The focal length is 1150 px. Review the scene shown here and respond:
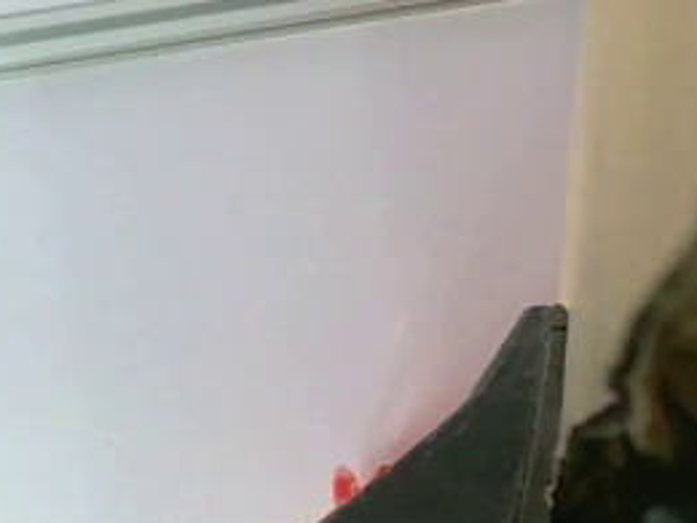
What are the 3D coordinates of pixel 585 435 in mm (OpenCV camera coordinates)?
(21, 15, 99)

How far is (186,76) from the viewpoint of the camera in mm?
773

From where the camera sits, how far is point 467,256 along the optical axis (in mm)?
746

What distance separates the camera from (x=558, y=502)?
8.7 centimetres

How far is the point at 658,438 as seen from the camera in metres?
0.098

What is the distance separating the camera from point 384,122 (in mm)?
760

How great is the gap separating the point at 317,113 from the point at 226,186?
7.4 centimetres

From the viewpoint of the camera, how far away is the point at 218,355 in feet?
2.467

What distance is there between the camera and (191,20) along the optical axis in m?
0.761

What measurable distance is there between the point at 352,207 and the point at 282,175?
49 millimetres

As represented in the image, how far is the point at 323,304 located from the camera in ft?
2.461

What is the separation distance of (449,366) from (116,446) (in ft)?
0.684

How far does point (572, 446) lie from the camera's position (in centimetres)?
9.8

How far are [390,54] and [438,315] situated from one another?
0.174 metres

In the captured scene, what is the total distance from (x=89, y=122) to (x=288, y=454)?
247 millimetres

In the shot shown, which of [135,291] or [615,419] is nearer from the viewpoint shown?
[615,419]

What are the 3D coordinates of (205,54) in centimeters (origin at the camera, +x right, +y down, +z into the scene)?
(-8.9, -13.5, 77.4)

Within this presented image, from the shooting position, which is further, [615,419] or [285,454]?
[285,454]

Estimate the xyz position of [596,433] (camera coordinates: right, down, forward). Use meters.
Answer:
(0.022, 0.015, 0.100)

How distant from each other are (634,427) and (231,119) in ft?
2.242
